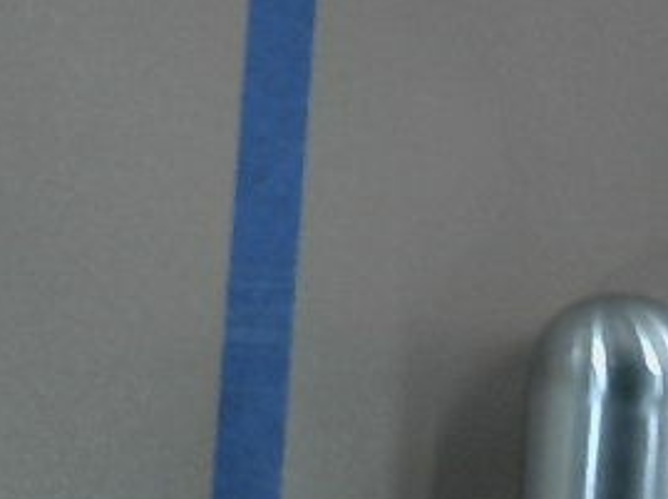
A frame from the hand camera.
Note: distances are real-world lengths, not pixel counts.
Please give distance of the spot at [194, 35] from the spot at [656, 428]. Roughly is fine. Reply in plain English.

Close to 9 centimetres.

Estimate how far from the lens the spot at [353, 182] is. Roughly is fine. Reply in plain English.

17 centimetres from the camera.

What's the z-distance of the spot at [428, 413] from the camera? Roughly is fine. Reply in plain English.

It's 17 centimetres away.

